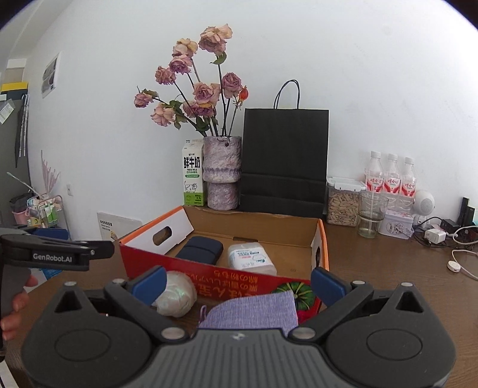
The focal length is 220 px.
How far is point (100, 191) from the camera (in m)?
1.124
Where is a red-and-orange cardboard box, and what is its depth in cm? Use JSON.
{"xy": [294, 243], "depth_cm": 48.5}
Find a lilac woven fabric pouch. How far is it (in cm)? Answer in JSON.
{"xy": [269, 310], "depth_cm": 21.3}
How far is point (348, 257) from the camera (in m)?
0.434
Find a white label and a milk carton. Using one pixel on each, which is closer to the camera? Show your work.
White label: pixel (241, 259), depth ≈ 35.4 cm
Milk carton: pixel (194, 193), depth ≈ 76.9 cm
Comparison: 35.4 < 76.9
Answer: white label
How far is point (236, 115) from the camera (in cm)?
71.7
